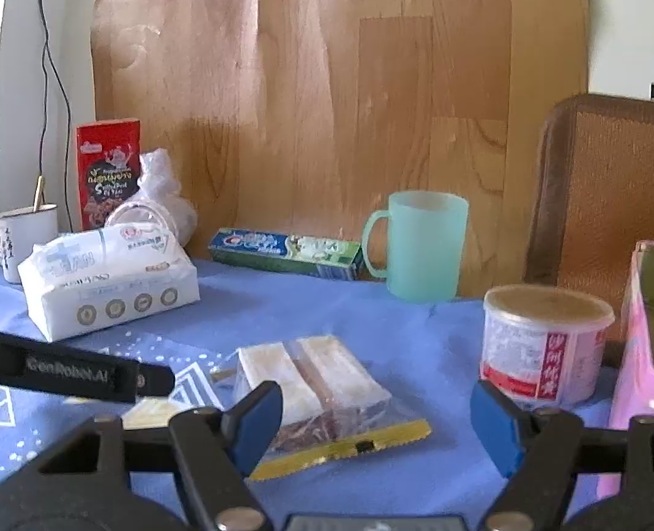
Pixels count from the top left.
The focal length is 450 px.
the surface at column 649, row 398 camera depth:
5.3 inches
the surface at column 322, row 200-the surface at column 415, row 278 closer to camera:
the surface at column 415, row 278
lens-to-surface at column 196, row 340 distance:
13.3 inches
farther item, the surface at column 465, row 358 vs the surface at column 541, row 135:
the surface at column 541, row 135
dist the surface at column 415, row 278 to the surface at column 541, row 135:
8.2 inches
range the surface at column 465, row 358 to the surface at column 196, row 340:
8.0 inches
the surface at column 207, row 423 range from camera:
3.7 inches
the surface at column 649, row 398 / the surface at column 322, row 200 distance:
18.9 inches
